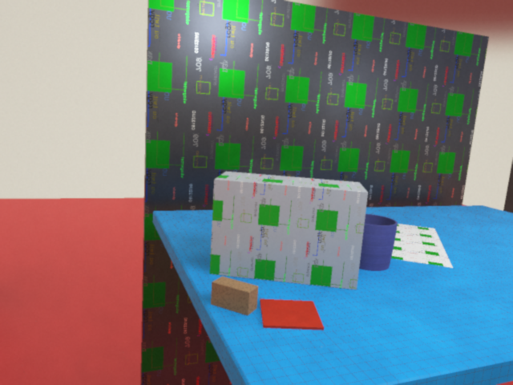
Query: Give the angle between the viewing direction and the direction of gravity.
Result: 80 deg
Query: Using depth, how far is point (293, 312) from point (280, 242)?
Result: 12.0 centimeters
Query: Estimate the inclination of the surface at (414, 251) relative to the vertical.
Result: 90 deg
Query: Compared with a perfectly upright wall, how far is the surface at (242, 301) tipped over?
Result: 0 deg
